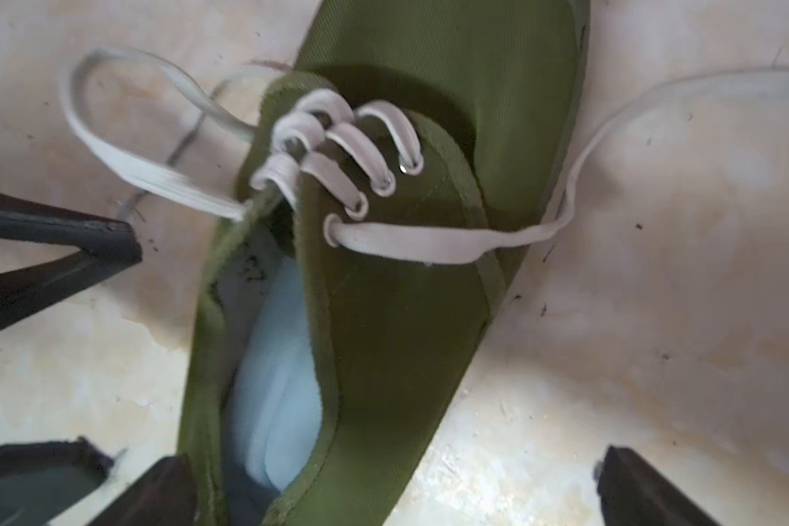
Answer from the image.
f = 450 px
<question>Give the depth of the grey-blue insole located at (269,412) relative to the camera.</question>
<answer>15.9 cm</answer>
<question>How far must the arm move sideways so the gripper is aligned with the shoe located at (362,265)?</question>
<answer>0.9 cm to the left</answer>
<question>Looking through the wrist camera, do I go up or down to face the shoe located at (362,265) head-on?</question>
<answer>Up</answer>
<question>What is the forward (approach-axis) distance from the jaw tips to the shoe located at (362,265)?</question>
<answer>5.2 cm</answer>
<question>Gripper pointing at the grey-blue insole located at (269,412) with under 4 cm of offset from its axis?</question>
<answer>Nope</answer>
